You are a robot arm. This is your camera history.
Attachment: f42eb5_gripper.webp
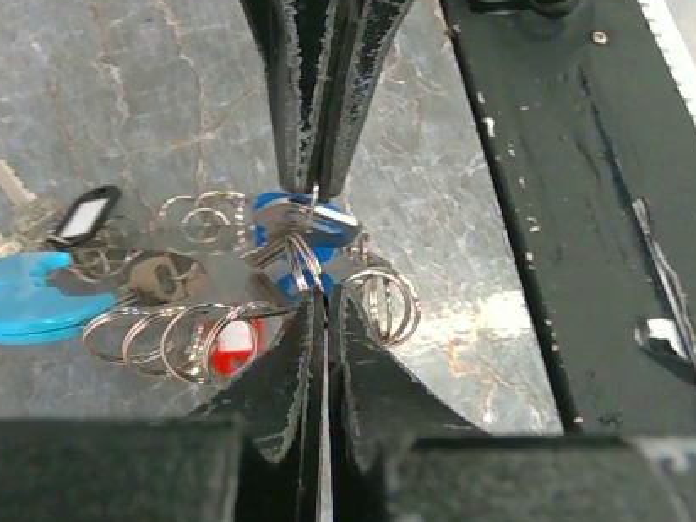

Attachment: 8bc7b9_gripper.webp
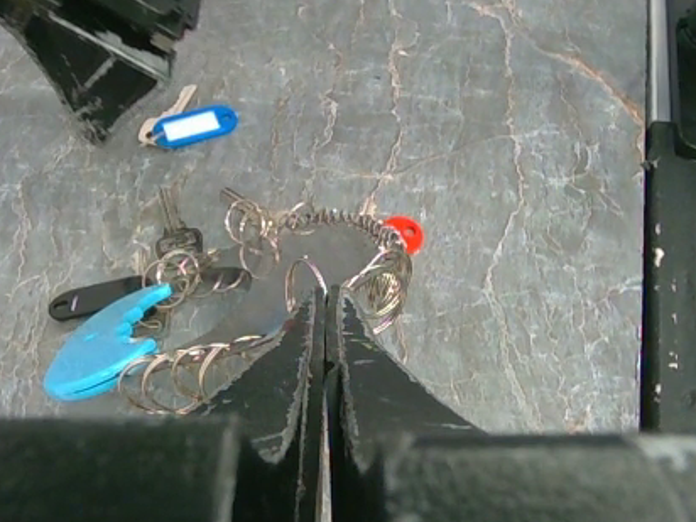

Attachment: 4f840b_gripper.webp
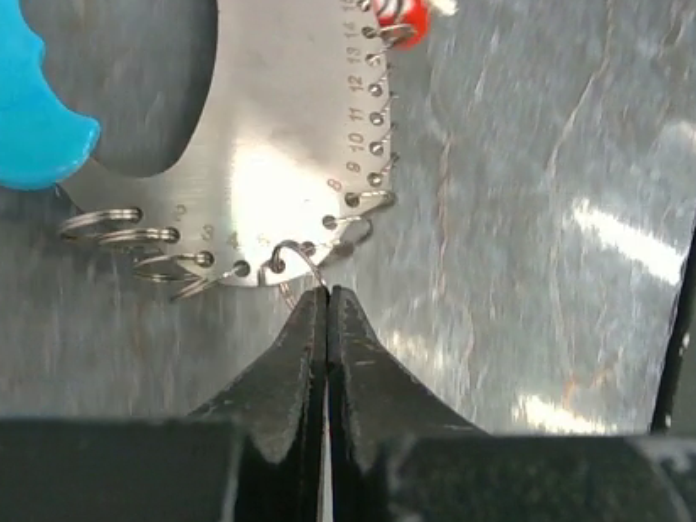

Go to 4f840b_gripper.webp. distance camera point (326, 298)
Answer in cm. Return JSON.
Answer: {"answer_cm": 14.5}
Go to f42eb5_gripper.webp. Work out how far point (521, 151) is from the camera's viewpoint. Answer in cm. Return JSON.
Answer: {"answer_cm": 33.5}
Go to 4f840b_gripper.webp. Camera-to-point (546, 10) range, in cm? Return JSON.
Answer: {"answer_cm": 25.2}
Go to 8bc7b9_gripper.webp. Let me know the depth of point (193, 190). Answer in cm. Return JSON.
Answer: {"answer_cm": 35.1}
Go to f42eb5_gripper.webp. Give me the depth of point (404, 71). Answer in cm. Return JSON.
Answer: {"answer_cm": 34.6}
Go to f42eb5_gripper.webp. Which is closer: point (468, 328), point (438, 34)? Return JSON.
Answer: {"answer": "point (468, 328)"}
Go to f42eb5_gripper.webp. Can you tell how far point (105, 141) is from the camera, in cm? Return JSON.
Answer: {"answer_cm": 31.5}
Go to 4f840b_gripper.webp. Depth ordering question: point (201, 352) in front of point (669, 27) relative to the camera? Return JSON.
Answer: {"answer": true}
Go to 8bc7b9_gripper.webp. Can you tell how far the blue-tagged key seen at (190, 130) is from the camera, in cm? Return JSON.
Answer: {"answer_cm": 36.6}
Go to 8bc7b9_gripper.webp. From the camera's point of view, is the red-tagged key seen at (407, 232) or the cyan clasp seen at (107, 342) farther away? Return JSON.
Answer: {"answer": "red-tagged key"}
